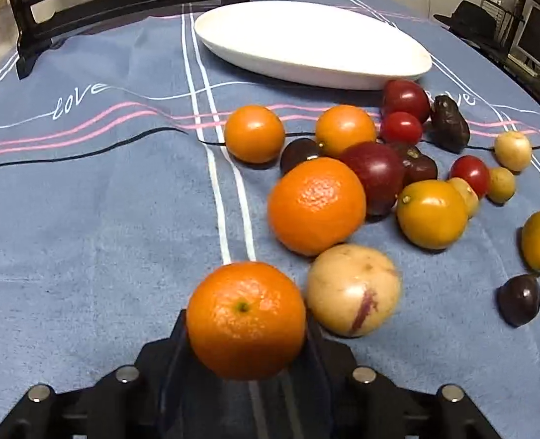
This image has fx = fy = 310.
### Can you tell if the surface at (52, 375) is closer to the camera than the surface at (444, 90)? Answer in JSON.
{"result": true}

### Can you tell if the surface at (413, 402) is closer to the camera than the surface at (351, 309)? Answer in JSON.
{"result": true}

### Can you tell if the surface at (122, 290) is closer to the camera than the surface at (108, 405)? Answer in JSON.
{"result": false}

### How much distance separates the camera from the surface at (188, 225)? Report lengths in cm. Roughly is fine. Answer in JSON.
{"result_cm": 15}

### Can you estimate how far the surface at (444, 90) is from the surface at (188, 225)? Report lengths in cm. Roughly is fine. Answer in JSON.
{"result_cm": 31}

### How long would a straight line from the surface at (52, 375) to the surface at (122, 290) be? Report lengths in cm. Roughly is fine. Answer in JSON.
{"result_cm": 5}

